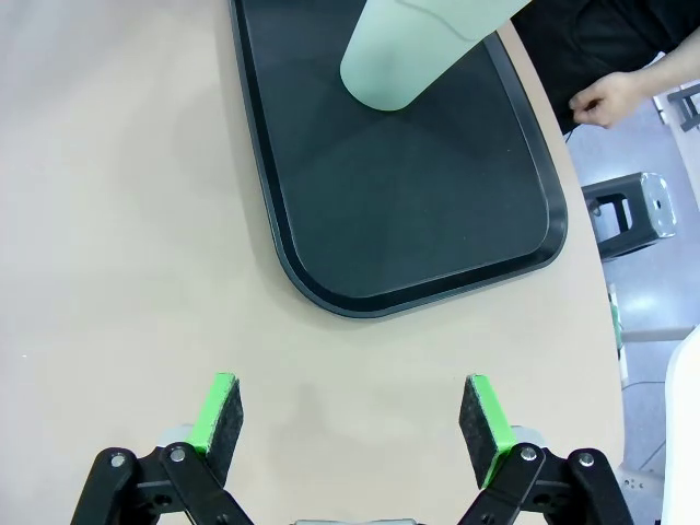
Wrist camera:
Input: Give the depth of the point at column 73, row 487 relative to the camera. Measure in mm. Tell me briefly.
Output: Somewhere near 191 mm.
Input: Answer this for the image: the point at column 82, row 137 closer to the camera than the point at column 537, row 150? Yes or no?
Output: Yes.
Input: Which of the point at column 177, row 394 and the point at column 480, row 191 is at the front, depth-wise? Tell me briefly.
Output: The point at column 177, row 394, I think.
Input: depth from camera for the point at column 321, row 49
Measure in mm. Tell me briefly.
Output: That's 290 mm.
